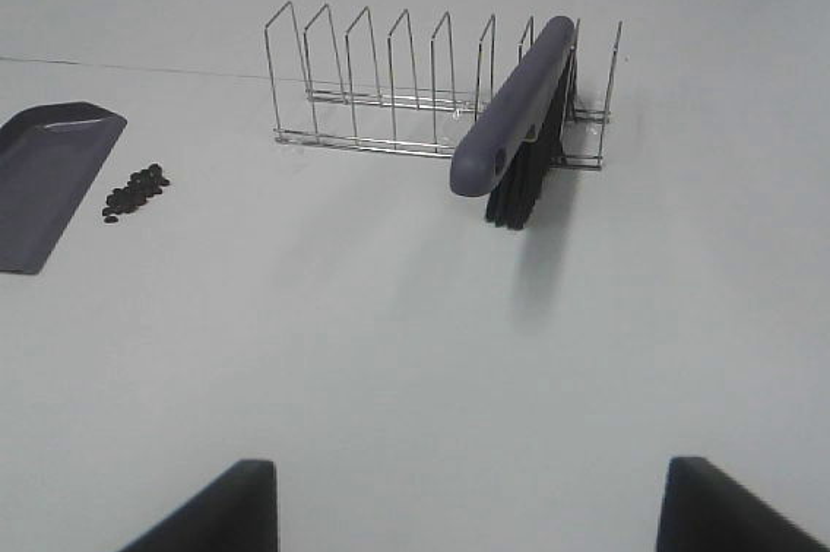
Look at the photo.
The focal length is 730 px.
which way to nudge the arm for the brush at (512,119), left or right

right

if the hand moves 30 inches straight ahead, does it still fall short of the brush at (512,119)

no

